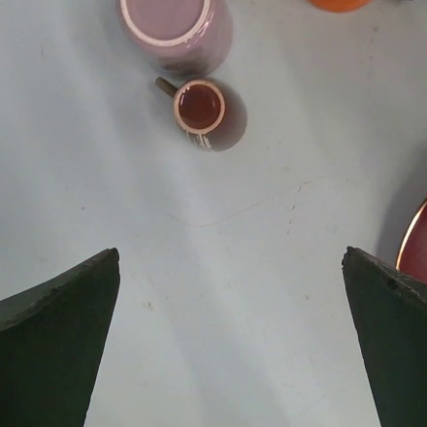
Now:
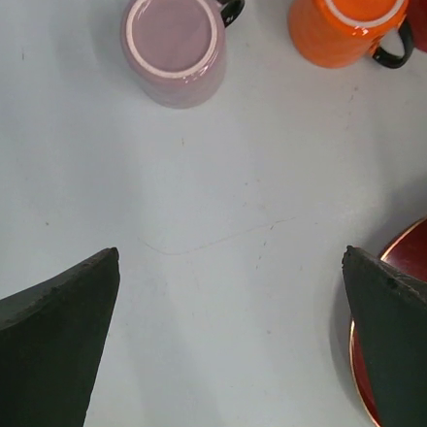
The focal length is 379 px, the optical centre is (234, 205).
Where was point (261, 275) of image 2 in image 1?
[292, 239]
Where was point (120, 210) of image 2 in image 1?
[147, 187]
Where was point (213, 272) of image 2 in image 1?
[244, 240]
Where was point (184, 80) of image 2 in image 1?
[186, 44]
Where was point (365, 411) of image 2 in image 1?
hidden
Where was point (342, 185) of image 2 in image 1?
[369, 137]
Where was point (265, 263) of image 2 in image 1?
[295, 227]
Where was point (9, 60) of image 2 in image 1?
[29, 57]
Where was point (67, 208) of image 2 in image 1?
[98, 191]
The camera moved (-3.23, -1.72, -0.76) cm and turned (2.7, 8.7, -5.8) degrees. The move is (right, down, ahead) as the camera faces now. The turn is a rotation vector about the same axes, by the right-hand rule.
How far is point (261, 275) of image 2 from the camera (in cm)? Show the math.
In image 1: (292, 239)
Lens distortion: small
Corrected for the turn = (292, 239) rotated by (-2.7, -8.7, 5.8) degrees = (230, 259)
Shift in x = 230 - 261 = -31 px
Pixels from centre = 230 - 234 = -4 px
Depth = (focal length * move right - pixels from centre * move ahead) / shift = (379 * (-3.23) - (-4) * (-0.76)) / (-31) = (-1224.17 - 3.04) / (-31) = -1227.21 / (-31) = 39.6 cm
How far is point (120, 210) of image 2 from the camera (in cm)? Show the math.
In image 1: (147, 187)
Lens distortion: small
Corrected for the turn = (147, 187) rotated by (-2.7, -8.7, 5.8) degrees = (86, 192)
Shift in x = 86 - 120 = -34 px
Pixels from centre = 86 - 234 = -148 px
Depth = (focal length * move right - pixels from centre * move ahead) / shift = (379 * (-3.23) - (-148) * (-0.76)) / (-34) = (-1224.17 - 112.48) / (-34) = -1336.65 / (-34) = 39.3 cm
